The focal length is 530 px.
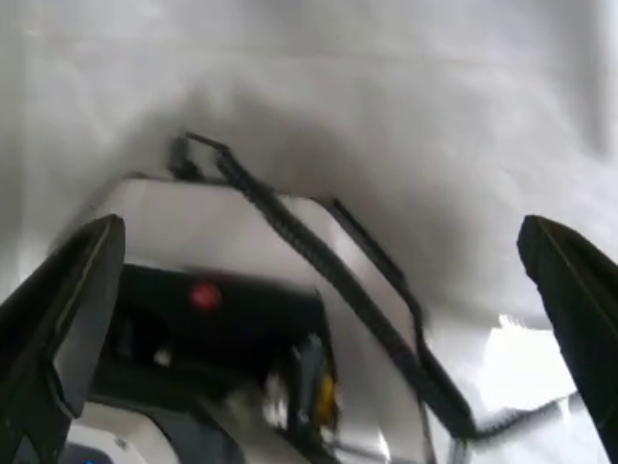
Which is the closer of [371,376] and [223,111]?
[371,376]

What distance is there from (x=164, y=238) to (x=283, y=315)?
0.156 meters

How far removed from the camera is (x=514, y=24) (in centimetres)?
69.4

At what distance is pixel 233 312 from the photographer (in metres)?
0.572

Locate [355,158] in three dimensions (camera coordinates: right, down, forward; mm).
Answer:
(66, -106, 763)

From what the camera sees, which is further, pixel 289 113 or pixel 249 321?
pixel 289 113

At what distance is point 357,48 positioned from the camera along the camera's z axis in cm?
74.2

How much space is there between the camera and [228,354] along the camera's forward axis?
0.595 m

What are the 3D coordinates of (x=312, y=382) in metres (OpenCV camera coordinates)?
(0.003, 0.196, 0.681)

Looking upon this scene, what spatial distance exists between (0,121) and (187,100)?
0.300 metres

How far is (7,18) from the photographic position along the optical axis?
79.3cm

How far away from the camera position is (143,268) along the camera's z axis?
589mm

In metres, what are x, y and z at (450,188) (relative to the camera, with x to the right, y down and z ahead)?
(0.195, -0.060, 0.739)

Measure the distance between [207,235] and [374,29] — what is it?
38.7cm

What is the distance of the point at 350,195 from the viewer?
771 mm

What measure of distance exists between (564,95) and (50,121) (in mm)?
778

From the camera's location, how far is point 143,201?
0.574 metres

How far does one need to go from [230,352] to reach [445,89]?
0.448 metres

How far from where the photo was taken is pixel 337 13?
2.434 feet

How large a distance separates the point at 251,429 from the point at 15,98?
707mm

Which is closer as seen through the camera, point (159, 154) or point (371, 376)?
point (371, 376)
